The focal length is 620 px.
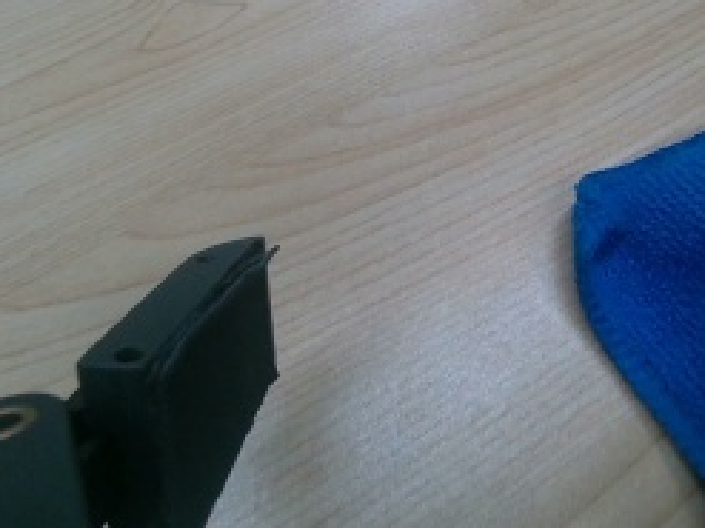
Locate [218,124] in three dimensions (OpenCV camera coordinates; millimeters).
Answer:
(-33, -35, 158)

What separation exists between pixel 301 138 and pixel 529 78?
0.202 feet

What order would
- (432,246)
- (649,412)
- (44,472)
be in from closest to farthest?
(44,472) < (649,412) < (432,246)

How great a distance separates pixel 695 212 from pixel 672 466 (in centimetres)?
5.0

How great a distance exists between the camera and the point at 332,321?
0.435 feet

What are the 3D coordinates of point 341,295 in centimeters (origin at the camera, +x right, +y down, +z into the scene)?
(-0.2, 0.7, 13.5)

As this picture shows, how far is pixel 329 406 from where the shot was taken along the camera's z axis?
0.409 feet

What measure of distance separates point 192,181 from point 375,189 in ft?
0.141

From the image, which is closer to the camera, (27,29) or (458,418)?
(458,418)

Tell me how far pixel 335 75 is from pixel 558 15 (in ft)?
0.215

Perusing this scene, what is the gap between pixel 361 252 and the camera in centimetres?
13.9

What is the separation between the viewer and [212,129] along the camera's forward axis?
15.7 centimetres

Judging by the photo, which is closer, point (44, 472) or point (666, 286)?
point (44, 472)

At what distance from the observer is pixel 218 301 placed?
0.262 ft

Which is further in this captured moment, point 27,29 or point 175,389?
point 27,29

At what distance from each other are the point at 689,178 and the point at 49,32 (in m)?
0.167

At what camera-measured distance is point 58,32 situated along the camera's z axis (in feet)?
0.575

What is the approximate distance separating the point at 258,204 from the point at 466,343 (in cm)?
5.8

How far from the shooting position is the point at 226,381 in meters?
0.082

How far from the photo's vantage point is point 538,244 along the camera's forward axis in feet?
0.446

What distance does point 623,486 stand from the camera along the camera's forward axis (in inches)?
4.43

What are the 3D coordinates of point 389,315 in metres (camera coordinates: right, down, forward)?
(0.008, 0.011, 0.132)

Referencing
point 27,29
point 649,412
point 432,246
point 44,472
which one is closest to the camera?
point 44,472
